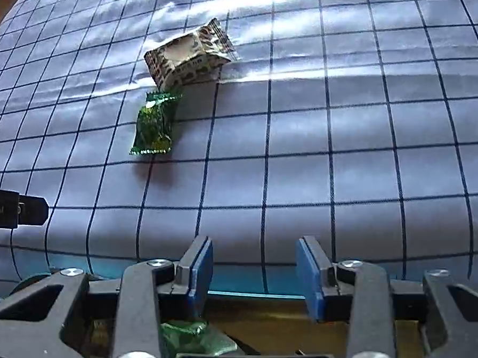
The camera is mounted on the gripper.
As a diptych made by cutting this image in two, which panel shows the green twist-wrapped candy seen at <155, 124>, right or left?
left
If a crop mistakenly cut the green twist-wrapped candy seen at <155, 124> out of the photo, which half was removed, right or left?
left
